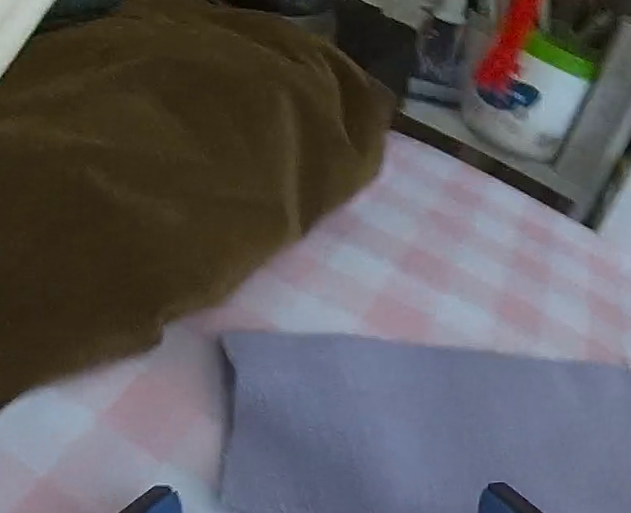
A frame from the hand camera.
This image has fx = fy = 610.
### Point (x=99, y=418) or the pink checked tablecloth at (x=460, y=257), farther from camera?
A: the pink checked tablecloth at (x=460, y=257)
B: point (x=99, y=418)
A

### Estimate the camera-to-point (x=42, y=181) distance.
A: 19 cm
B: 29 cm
A

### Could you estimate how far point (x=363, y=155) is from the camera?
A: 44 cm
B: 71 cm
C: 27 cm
C

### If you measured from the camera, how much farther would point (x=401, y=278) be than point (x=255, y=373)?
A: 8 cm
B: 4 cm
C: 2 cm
A

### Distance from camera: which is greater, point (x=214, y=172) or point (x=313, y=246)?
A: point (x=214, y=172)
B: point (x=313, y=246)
B

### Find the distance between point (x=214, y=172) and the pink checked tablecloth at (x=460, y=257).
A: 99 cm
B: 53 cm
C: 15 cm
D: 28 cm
C

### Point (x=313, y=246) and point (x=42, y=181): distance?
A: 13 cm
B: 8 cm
A

